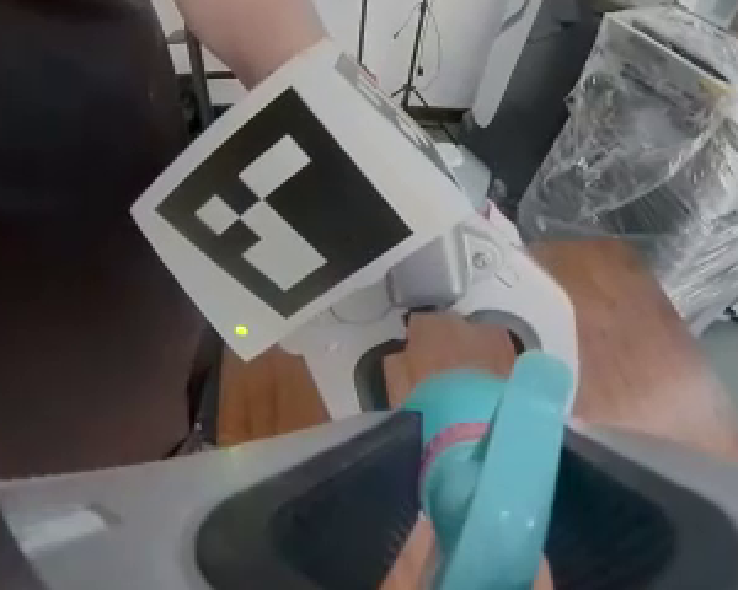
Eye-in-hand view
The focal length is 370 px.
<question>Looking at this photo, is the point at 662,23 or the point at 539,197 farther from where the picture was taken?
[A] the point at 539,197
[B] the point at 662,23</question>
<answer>A</answer>
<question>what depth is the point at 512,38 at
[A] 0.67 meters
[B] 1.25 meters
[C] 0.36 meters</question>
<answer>B</answer>
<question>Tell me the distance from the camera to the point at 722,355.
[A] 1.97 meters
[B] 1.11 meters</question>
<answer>B</answer>
